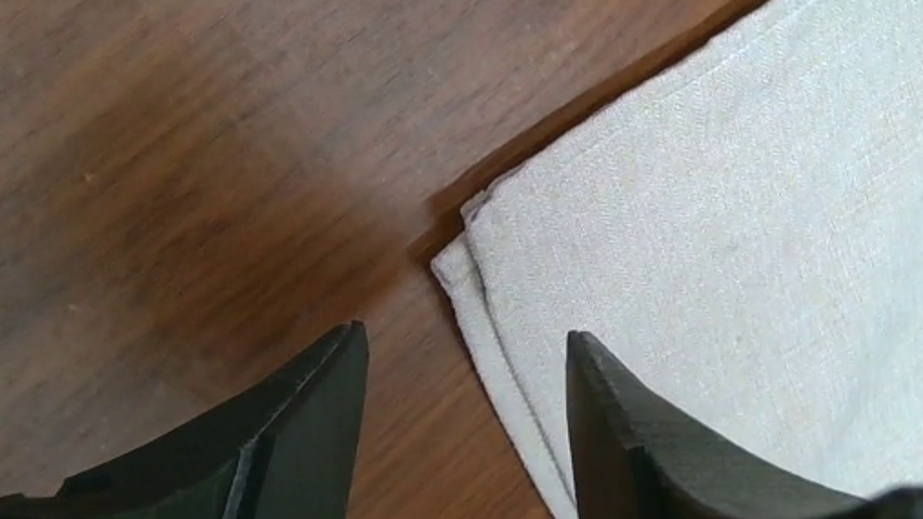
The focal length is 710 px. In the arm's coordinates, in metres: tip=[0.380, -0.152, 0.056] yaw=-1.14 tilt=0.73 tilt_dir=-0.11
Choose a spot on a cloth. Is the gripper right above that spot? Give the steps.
Cloth: pixel (805, 228)
Where the gripper would land: (400, 285)
Gap right in the image ≈ 0.150 m
Gap up in the image ≈ 0.000 m
Image right, in the arm's axes = (cos(yaw), sin(yaw)) = (cos(-1.14), sin(-1.14)) = (0.418, -0.909)
Image up, in the arm's axes = (-sin(yaw), cos(yaw)) = (0.909, 0.418)
Move = gap right × image right + gap up × image up = 0.150 × (0.418, -0.909) + 0.000 × (0.909, 0.418) = (0.063, -0.136) m
Target = tip + move = (0.380, -0.152) + (0.063, -0.136) = (0.443, -0.288) m
Distance to move = √(0.063² + (-0.136)²) = 0.150 m
Lined up (within 0.02 m)? 0.150 ≥ 0.02, so no
